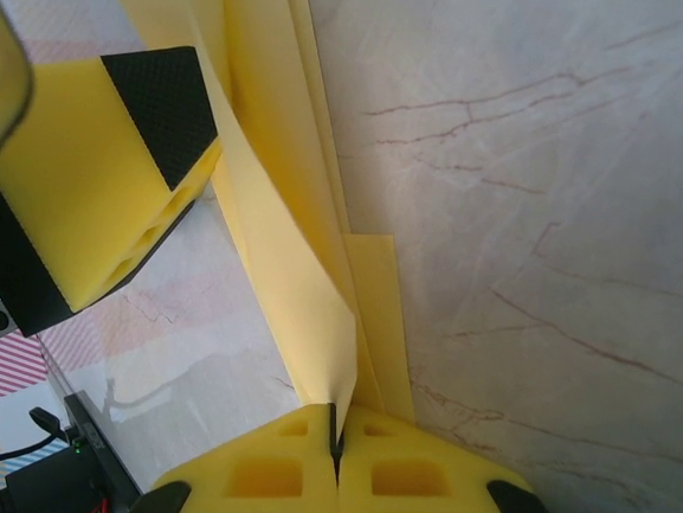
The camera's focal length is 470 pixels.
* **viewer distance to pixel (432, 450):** 71 millimeters
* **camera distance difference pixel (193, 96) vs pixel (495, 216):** 32 millimeters
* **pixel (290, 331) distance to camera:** 94 millimeters
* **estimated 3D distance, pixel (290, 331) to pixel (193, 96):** 50 millimeters
